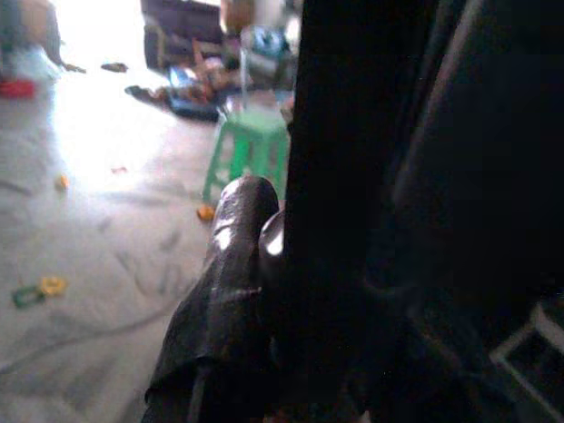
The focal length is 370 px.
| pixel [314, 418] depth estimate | 6.8 centimeters |
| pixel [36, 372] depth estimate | 94.3 centimeters |
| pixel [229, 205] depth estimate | 8.7 centimeters |
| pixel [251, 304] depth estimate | 6.0 centimeters |
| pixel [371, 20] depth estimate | 4.8 centimeters |
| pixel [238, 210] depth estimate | 8.2 centimeters |
